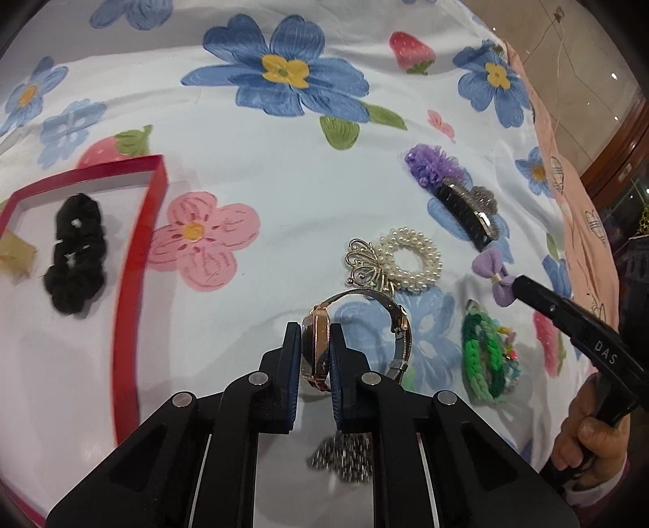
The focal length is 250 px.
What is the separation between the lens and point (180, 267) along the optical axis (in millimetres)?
144

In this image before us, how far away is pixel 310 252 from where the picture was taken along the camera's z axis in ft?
0.57

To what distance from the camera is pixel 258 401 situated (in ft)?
0.24

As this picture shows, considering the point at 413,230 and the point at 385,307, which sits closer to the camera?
the point at 385,307

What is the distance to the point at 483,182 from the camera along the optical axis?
1.119ft

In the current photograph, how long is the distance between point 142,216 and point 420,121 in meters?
0.44

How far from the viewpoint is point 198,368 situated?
0.12 meters

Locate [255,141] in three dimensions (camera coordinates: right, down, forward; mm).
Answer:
(-54, -117, 208)

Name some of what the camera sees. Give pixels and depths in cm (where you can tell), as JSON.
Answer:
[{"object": "rose-gold watch", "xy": [321, 345], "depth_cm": 10.8}, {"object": "floral sheet", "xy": [260, 171], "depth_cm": 19.4}, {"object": "black scrunchie", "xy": [78, 252]}]

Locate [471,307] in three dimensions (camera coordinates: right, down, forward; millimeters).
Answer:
(137, 35, 183)

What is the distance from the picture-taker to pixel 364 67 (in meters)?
0.34

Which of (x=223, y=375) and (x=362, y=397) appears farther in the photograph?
(x=223, y=375)

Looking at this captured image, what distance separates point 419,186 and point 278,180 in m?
0.17

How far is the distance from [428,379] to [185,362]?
0.514 feet

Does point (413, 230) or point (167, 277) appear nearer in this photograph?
point (167, 277)

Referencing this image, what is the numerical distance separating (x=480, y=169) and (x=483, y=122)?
14.4 cm

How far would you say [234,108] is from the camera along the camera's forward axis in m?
0.22

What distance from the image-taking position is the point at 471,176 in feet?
1.05
